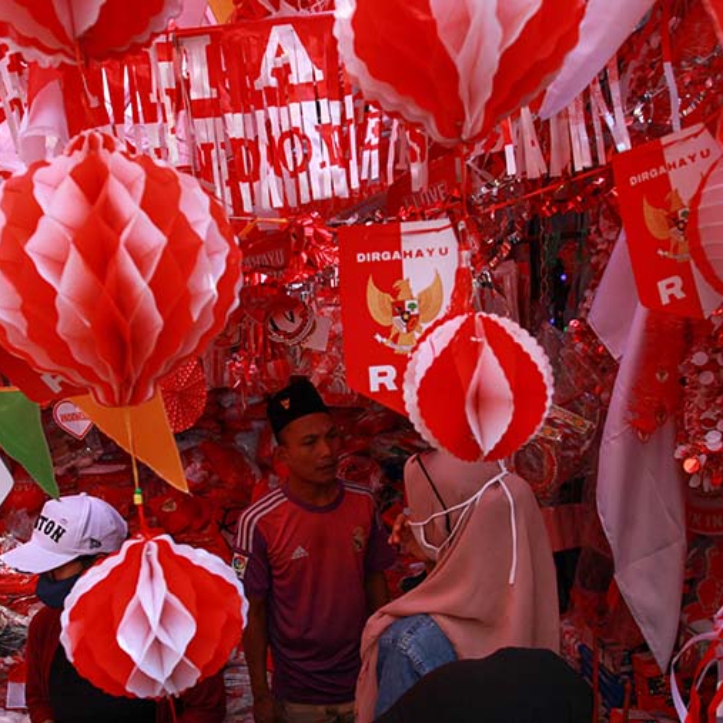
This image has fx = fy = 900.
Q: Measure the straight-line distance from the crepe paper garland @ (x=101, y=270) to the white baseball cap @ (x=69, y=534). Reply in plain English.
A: Approximately 2.9 ft.
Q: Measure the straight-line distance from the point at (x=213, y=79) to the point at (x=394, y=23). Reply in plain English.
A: Approximately 1.3 ft.
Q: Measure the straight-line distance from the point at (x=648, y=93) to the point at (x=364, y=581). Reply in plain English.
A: Approximately 3.6 ft.
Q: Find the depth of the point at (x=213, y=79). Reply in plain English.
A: Around 4.2 ft.
